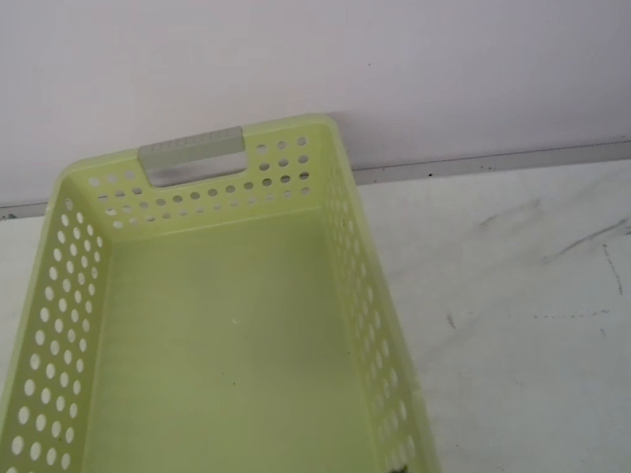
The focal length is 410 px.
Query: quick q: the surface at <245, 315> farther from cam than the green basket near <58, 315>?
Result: Yes
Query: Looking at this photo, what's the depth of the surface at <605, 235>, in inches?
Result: 13.6 inches
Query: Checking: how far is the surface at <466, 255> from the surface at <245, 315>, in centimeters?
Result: 16.6 centimeters
